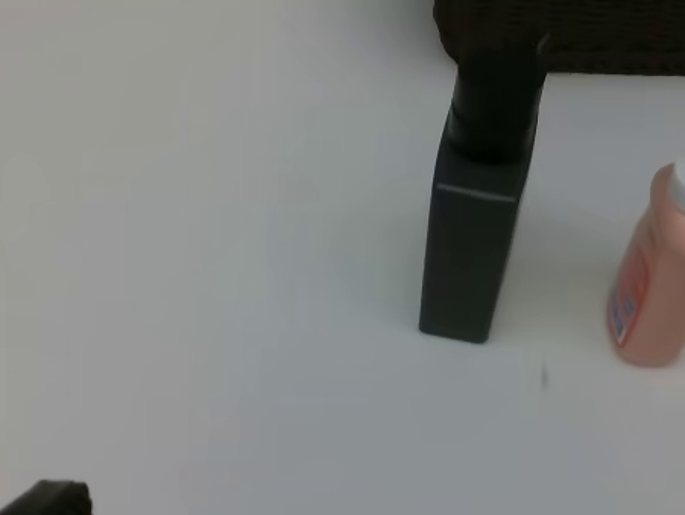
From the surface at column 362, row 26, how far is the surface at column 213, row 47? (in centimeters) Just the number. 9.1
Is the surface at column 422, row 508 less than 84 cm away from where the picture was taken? Yes
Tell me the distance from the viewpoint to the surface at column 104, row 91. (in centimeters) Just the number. 53.5
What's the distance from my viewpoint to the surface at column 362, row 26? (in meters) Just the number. 0.566
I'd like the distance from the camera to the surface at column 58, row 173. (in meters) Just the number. 0.499
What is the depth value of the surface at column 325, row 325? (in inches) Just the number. 17.4
